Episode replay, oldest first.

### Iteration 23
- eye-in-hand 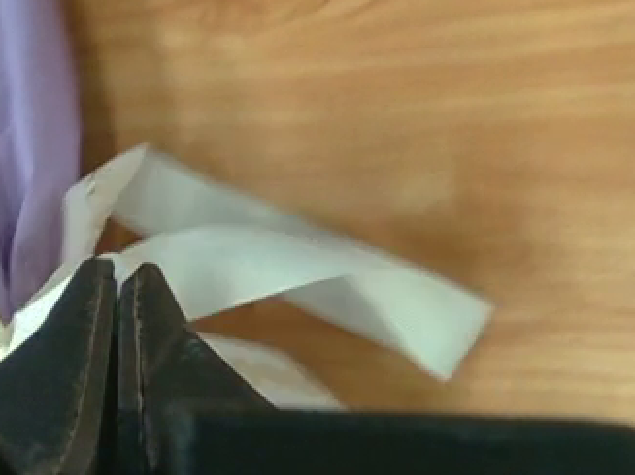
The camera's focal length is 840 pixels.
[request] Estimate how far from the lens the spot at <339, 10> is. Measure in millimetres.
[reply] 274 millimetres or so.
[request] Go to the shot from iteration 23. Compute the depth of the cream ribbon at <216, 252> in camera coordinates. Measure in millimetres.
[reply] About 235 millimetres.

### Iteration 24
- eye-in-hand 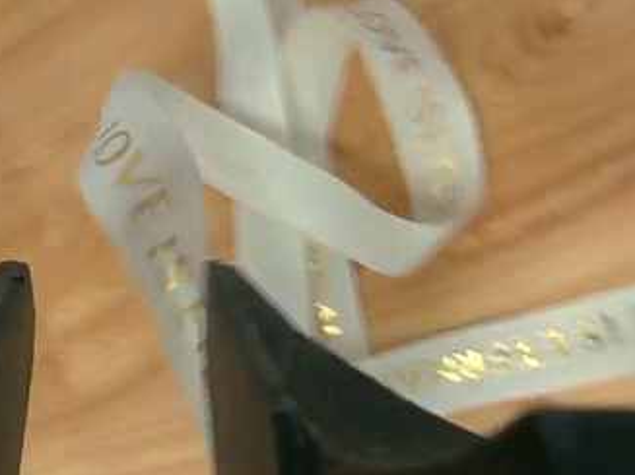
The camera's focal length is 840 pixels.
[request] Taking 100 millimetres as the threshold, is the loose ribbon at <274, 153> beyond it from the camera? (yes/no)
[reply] Yes.
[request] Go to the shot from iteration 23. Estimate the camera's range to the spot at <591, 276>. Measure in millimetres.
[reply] Its depth is about 256 millimetres.
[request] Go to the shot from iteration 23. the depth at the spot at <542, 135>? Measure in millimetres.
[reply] The camera is 260 millimetres from the spot at <542, 135>.
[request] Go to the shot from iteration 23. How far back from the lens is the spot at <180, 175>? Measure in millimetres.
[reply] Its depth is about 281 millimetres.
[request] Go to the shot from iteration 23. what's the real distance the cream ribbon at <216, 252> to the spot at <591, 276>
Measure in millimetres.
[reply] approx 104 millimetres
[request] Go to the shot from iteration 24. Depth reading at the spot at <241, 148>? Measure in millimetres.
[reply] Its depth is about 297 millimetres.
